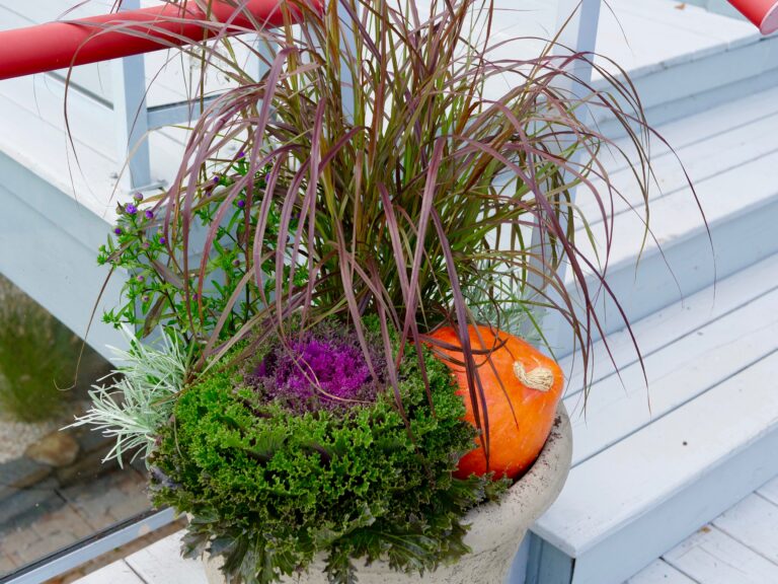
how long is the green curly kale seen at <318, 476> actually, not in the image
I need it in cm. Format: JSON
Answer: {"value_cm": 34}
What's the depth to the silver foliage plant seen at <137, 394>? I need it in cm. Format: JSON
Answer: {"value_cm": 161}
